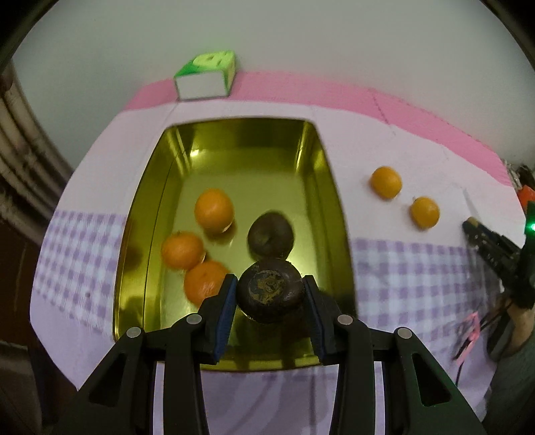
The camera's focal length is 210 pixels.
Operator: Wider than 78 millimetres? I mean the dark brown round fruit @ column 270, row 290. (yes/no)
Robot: no
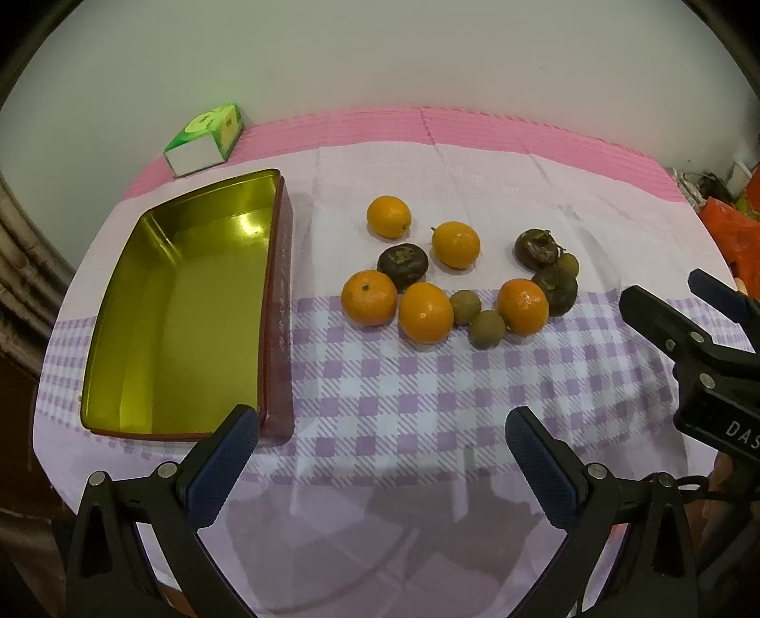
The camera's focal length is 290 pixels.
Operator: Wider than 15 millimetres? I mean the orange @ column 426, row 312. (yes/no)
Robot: yes
